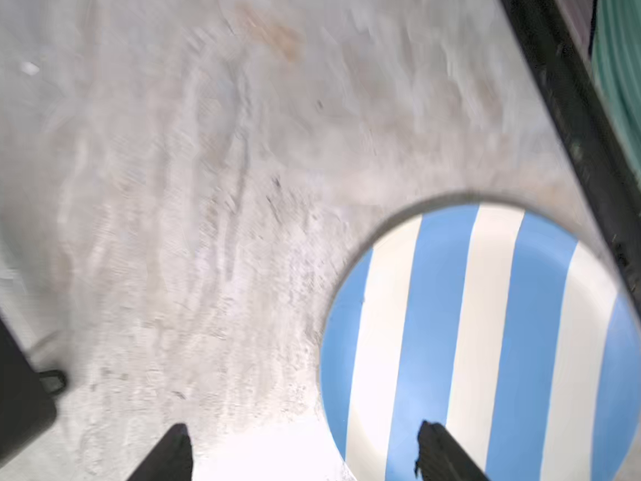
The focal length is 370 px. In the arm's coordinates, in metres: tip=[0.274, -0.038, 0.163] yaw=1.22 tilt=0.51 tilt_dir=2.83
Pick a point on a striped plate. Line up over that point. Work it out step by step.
Striped plate: pixel (482, 336)
Spot straight below the gripper: (305, 323)
Offset right in the image ≈ 0.119 m
Offset up in the image ≈ -0.006 m
Image right, in the arm's axes = (cos(yaw), sin(yaw)) = (cos(1.22), sin(1.22)) = (0.344, 0.939)
Image up, in the arm's axes = (-sin(yaw), cos(yaw)) = (-0.939, 0.344)
Move = offset right × image right + offset up × image up = 0.119 × (0.344, 0.939) + (-0.006) × (-0.939, 0.344) = (0.047, 0.110) m
New position = tip + move = (0.274, -0.038) + (0.047, 0.110) = (0.321, 0.072) m
Distance to move = √(0.047² + 0.110²) = 0.120 m
Already lined up (within 0.02 m)? 0.120 ≥ 0.02, so no
